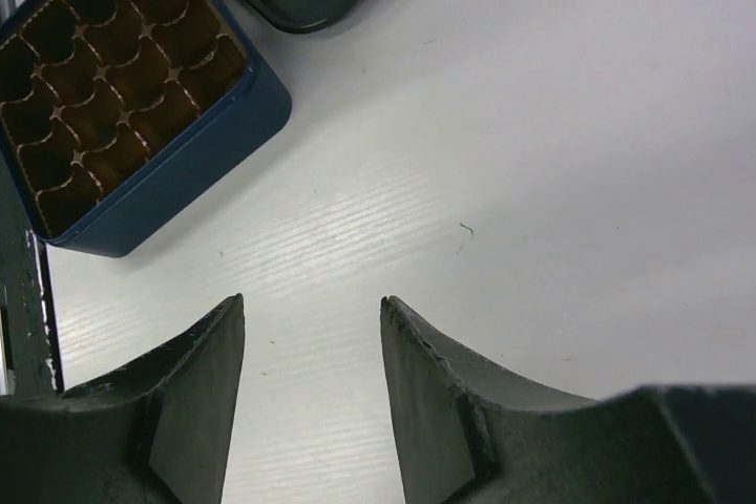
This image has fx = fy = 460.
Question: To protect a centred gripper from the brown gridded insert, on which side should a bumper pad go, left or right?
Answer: Left

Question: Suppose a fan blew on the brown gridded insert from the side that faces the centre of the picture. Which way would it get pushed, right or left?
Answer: Left

